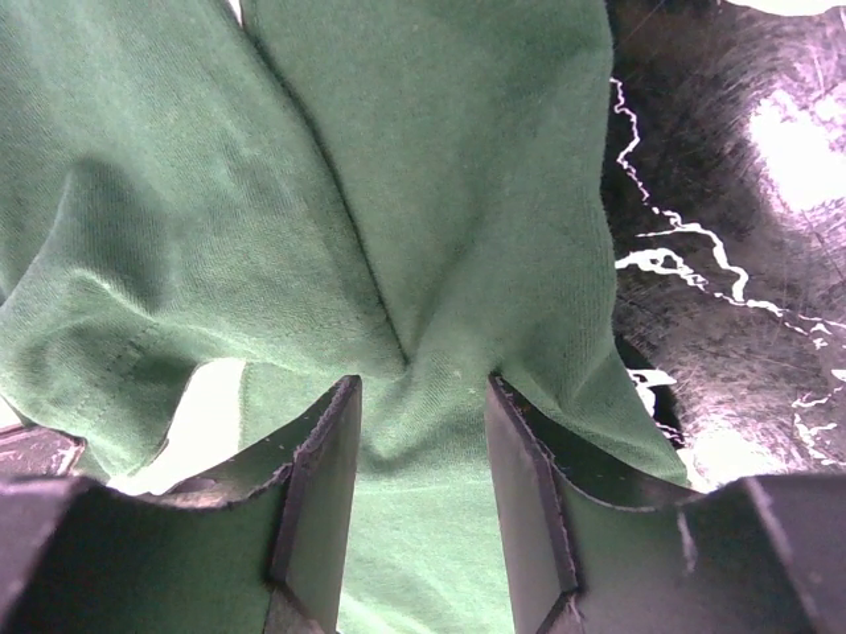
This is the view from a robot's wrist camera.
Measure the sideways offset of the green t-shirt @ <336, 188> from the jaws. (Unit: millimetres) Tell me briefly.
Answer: My estimate is 21 millimeters to the left.
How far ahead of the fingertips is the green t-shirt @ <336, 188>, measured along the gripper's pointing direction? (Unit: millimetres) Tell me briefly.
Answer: Roughly 28 millimeters ahead of the tips.
